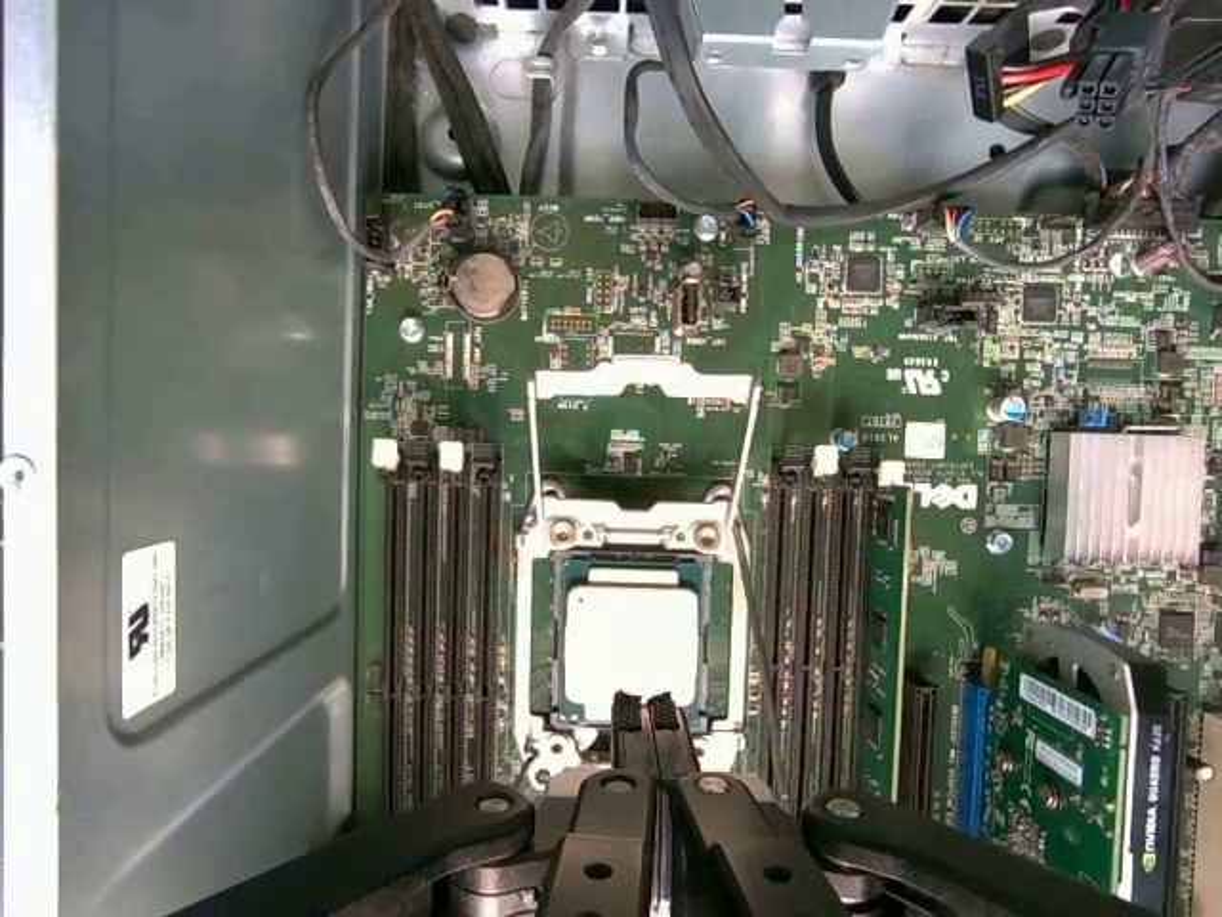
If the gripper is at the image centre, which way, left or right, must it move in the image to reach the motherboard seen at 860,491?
right
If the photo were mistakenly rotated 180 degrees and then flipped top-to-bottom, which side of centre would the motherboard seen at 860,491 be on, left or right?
left
